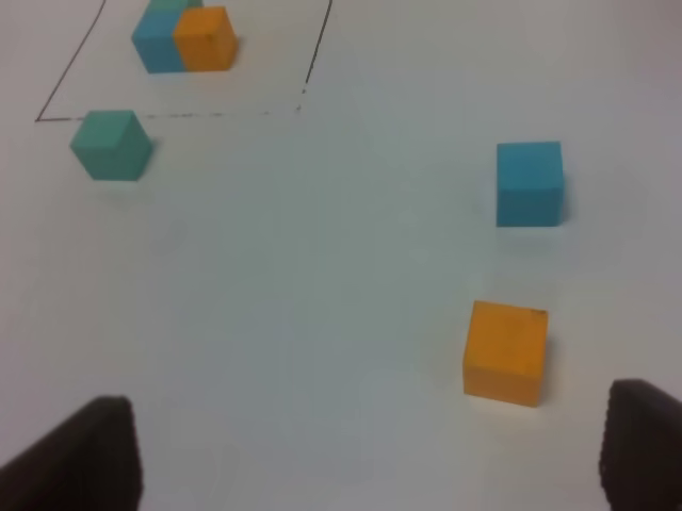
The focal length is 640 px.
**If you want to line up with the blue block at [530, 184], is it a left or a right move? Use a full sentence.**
Relative to my fingers, the blue block at [530, 184] is on my right.

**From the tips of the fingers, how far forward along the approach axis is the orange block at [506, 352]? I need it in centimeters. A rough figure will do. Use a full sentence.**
The forward offset of the orange block at [506, 352] from the gripper's fingertips along the gripper's axis is 20 cm.

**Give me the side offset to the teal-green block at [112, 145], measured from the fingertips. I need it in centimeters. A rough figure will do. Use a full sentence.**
The side-to-side move that centers the gripper on the teal-green block at [112, 145] is 18 cm left.

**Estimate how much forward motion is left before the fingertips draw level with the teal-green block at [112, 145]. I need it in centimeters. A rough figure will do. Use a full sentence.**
In the pointing direction, the distance still to close between the jaws and the teal-green block at [112, 145] is 40 cm.

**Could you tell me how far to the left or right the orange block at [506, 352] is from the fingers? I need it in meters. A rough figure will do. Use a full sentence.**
The left-right offset of the orange block at [506, 352] with respect to the end effector is 0.09 m right.

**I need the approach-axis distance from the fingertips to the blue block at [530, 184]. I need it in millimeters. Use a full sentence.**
Along where the gripper points, the separation between its tips and the blue block at [530, 184] is 294 mm.

